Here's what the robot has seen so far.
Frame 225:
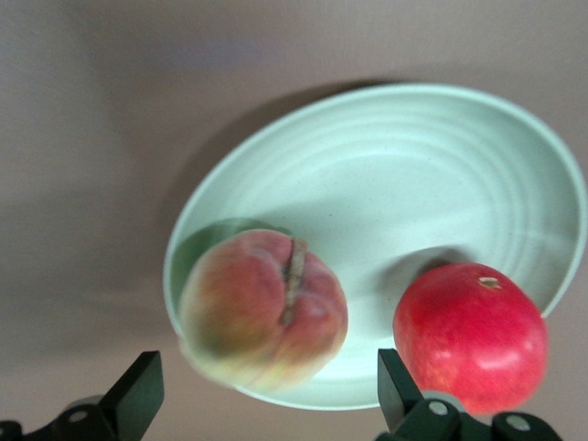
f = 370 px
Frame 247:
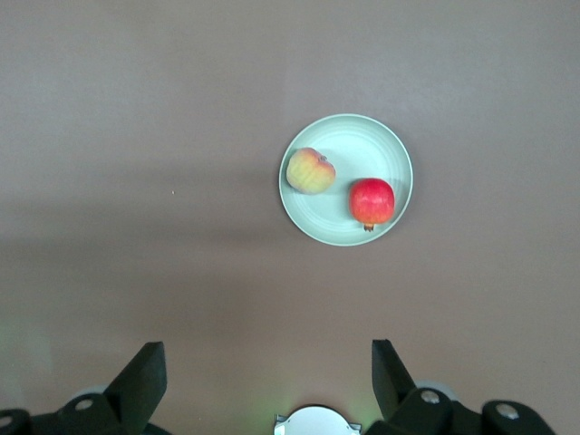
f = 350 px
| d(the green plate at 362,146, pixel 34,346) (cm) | 84 |
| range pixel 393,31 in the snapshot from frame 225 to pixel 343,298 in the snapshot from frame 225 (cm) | 12 |
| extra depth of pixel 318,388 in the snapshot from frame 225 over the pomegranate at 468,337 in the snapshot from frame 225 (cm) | 9 |
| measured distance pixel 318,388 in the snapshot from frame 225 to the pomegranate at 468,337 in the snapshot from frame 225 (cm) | 13 |
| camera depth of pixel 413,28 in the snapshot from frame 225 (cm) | 16 |
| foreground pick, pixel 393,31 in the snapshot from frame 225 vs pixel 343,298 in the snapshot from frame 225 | pixel 393,31 in the snapshot from frame 225 |
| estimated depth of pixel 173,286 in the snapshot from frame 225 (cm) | 19 |
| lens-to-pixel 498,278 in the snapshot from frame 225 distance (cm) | 19 |
